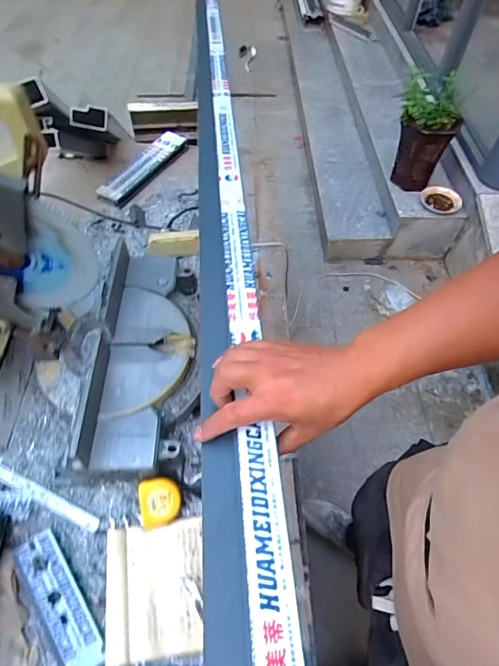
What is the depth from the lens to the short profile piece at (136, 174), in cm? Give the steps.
Edge pixels: (105, 201), (183, 136)
True span across the view ~ 29.6 cm
Apparent span = sqrt((183 - 105)**2 + (201 - 136)**2) = 102 px
Focal length ~ 420 px
Distance from the camera = focal length * true span / apparent span = 420 * 29.6 / 102 = 121.9 cm
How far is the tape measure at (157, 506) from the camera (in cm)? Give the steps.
Edge pixels: (159, 477), (159, 527)
True span across the view ~ 8.3 cm
Apparent span = 527 - 477 = 50 px
Distance from the camera = focal length * true span / apparent span = 420 * 8.3 / 50 = 69.7 cm
